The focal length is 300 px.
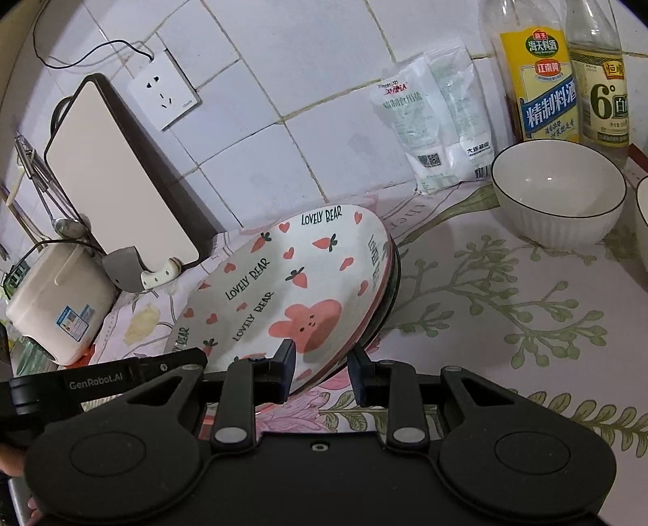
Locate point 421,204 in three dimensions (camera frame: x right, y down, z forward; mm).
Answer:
(111, -82, 305)

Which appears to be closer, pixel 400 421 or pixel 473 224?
pixel 400 421

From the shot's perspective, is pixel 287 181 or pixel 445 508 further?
pixel 287 181

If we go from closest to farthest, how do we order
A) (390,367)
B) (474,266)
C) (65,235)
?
1. (390,367)
2. (474,266)
3. (65,235)

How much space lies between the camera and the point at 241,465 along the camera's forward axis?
0.050 m

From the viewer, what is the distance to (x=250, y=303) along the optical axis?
23.9 centimetres

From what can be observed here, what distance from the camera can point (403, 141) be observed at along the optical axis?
0.278 meters

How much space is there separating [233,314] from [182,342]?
48mm

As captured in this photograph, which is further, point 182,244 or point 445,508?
point 182,244

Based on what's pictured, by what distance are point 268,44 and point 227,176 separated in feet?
0.660

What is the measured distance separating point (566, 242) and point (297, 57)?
1.021 ft

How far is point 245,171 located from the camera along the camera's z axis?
393 millimetres

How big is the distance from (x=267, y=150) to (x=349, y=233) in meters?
0.219

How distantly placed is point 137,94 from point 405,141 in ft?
1.177

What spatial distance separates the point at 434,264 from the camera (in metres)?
0.244

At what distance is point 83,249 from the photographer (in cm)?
50.6

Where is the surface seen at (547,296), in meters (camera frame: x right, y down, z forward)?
(0.166, 0.011, 0.173)

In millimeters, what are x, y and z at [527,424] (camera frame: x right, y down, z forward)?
(49, 34, 52)

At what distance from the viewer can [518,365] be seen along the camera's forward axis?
0.157m

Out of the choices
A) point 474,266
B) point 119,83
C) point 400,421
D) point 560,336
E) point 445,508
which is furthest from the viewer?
point 119,83

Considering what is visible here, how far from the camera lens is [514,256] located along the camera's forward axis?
0.685 feet

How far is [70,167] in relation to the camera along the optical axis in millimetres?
386

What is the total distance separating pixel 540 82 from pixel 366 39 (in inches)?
7.04
